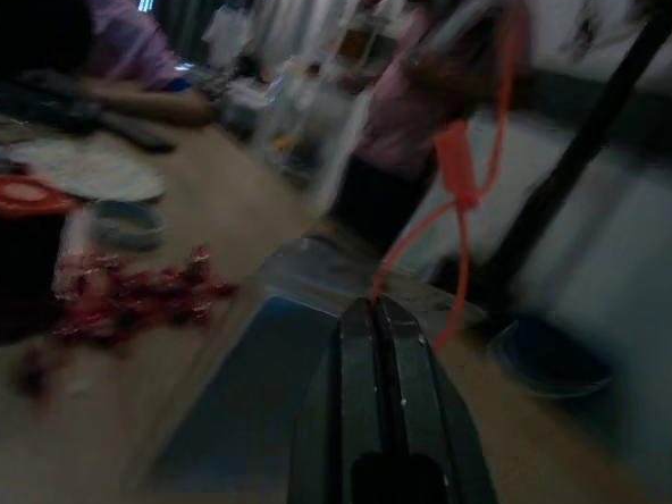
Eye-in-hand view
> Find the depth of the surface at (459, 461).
It's roughly 2.6 inches from the lens.
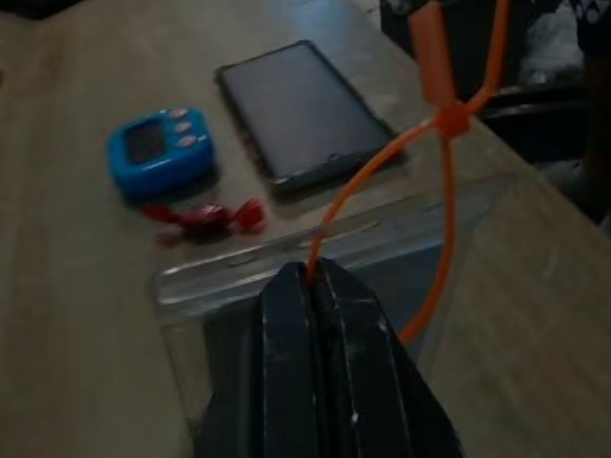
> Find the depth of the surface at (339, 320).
It's roughly 3.4 inches from the lens.
